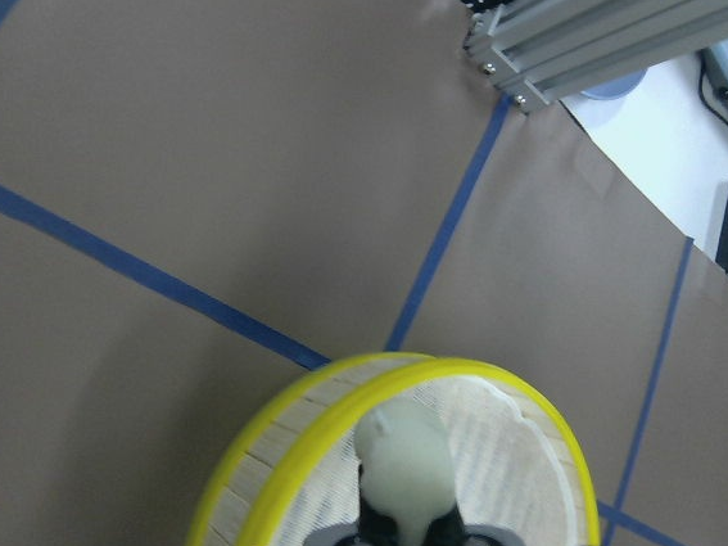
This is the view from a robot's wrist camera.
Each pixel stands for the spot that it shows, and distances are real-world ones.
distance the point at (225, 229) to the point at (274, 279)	3.5 centimeters
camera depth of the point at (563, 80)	36.1 centimeters
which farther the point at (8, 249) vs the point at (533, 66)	the point at (533, 66)
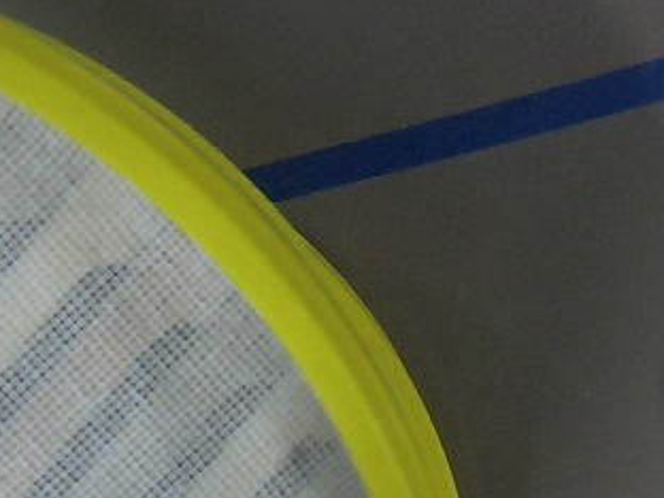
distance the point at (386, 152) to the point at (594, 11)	6.1 centimeters
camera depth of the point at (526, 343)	24.0 centimeters
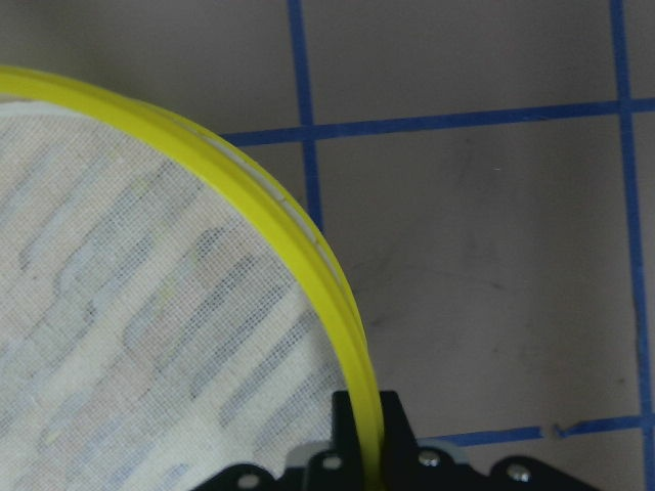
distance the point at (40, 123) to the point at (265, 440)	15.1 centimeters
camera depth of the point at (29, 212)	19.4 centimeters
